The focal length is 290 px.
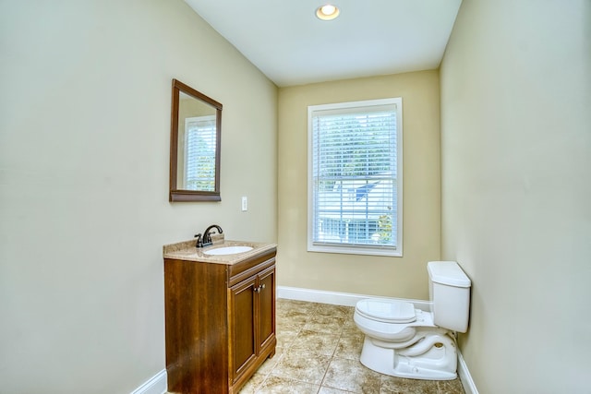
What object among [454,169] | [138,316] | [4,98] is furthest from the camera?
[454,169]

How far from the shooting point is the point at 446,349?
2018 mm

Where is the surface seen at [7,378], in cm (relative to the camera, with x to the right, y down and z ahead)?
(-107, 67, 107)

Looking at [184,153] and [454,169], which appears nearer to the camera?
[184,153]

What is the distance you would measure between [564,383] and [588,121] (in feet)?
2.47

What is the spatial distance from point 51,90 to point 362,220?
8.99ft

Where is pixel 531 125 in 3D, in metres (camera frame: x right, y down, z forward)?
(0.85, -0.26, 1.04)

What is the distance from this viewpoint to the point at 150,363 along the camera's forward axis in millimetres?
1674

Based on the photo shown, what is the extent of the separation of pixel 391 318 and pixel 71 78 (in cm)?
227

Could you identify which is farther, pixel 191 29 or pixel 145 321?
pixel 191 29

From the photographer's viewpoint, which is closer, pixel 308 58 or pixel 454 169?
pixel 454 169

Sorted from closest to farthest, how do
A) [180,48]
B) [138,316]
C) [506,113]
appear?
[506,113]
[138,316]
[180,48]

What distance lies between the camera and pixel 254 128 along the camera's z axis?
2930mm

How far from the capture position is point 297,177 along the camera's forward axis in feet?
11.3

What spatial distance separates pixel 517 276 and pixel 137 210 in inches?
72.3

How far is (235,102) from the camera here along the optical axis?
101 inches

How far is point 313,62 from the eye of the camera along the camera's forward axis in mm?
2844

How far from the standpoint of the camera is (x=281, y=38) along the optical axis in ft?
7.98

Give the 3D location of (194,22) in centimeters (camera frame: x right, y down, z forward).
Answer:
(-72, -125, 206)

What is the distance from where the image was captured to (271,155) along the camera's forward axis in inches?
131

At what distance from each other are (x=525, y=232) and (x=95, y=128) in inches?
75.1

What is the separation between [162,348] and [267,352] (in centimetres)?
70

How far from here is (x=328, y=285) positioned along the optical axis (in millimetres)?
3311
